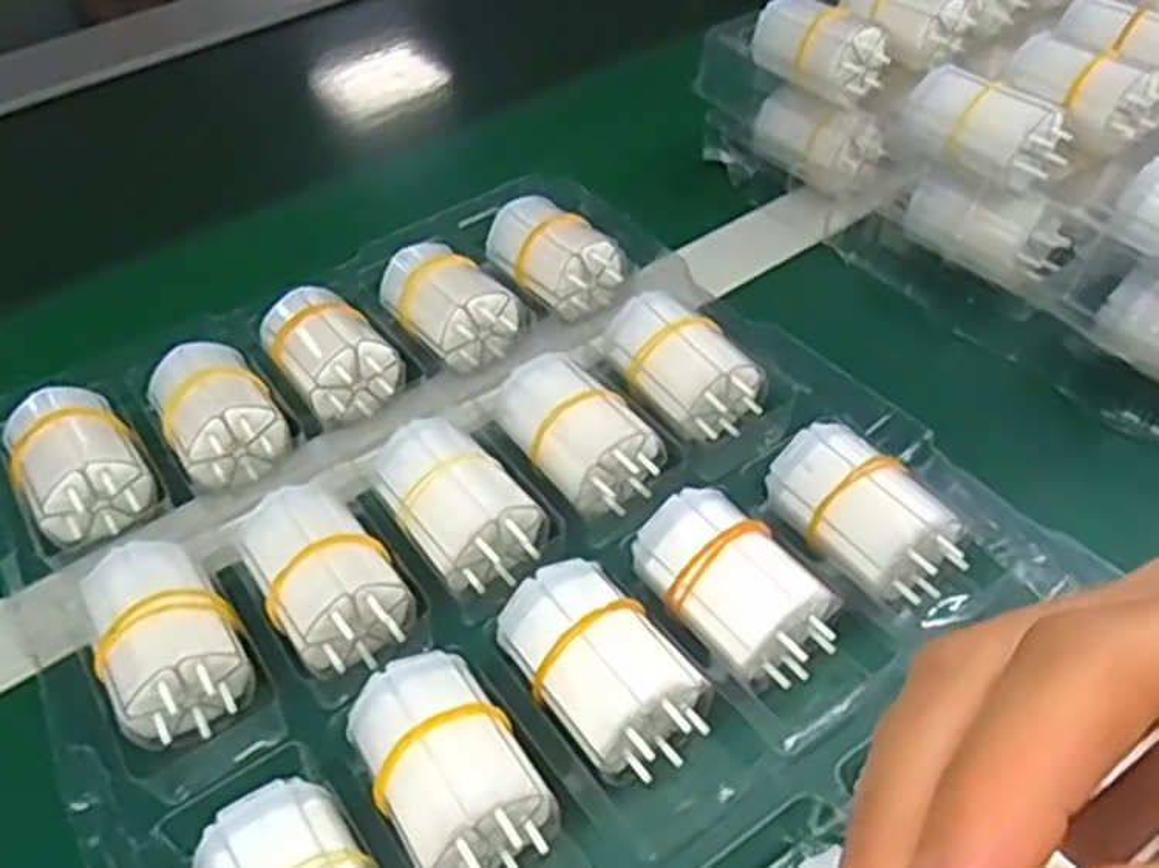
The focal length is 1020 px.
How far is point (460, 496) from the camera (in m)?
0.339
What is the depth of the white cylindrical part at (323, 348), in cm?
41.6
